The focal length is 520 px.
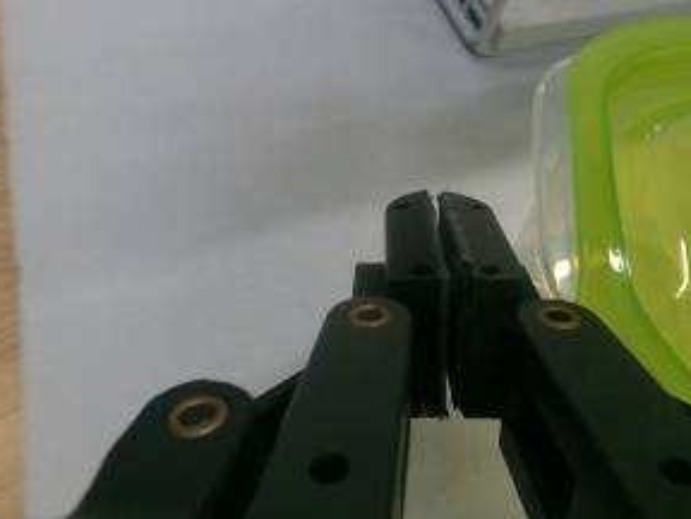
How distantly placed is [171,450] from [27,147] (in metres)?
0.130

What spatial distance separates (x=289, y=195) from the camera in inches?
5.96

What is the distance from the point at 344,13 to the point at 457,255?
0.134 meters

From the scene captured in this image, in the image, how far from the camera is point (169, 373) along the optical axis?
0.128m

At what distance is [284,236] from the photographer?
0.145m

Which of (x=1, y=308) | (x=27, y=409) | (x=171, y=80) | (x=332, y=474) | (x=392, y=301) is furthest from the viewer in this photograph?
(x=171, y=80)

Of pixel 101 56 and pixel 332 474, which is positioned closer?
pixel 332 474

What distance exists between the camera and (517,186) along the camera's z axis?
0.158m

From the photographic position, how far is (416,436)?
125 mm

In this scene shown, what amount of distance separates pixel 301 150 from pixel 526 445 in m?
0.111

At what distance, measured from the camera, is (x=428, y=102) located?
171mm

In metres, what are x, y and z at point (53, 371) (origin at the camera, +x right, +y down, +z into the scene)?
(-0.067, 0.026, 0.128)

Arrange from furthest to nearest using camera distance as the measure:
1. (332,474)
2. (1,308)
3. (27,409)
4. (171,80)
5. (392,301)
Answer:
(171,80)
(1,308)
(27,409)
(392,301)
(332,474)

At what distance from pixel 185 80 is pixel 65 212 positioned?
0.055 m

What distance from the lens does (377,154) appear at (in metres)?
0.160

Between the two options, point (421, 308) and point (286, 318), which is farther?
point (286, 318)

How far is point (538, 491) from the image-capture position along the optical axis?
69 mm

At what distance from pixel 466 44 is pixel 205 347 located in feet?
0.449

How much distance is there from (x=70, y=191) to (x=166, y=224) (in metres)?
0.028

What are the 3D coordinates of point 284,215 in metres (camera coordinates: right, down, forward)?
(-0.017, -0.013, 0.149)

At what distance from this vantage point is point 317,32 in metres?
0.182

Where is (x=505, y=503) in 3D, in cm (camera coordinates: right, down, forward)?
(3.7, 5.7, 11.9)
